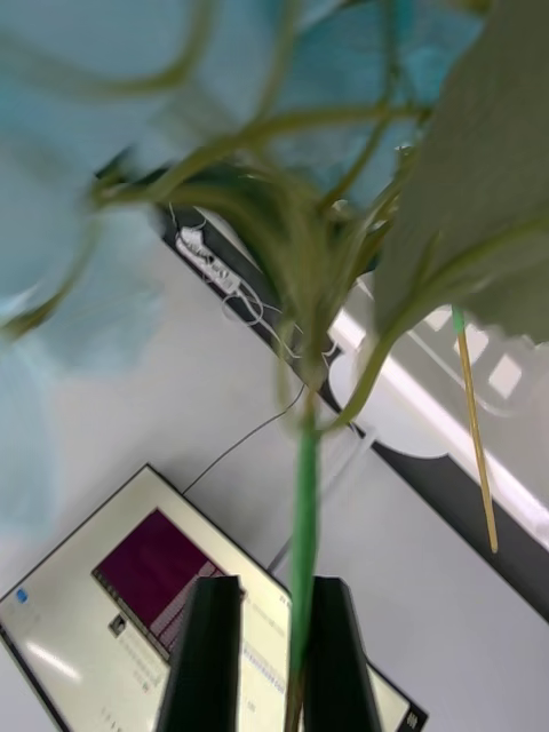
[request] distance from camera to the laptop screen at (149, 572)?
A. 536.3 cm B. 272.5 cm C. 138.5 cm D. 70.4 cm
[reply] C. 138.5 cm
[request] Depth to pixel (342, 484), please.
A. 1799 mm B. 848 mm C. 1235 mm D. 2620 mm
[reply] A. 1799 mm
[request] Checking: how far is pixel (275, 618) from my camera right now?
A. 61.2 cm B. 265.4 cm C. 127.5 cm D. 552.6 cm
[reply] C. 127.5 cm
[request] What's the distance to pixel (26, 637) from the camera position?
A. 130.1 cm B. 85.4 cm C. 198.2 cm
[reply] A. 130.1 cm
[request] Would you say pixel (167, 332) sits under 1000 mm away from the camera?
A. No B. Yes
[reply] A. No
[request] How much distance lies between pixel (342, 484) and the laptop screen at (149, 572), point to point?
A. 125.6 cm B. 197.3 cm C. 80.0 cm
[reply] C. 80.0 cm
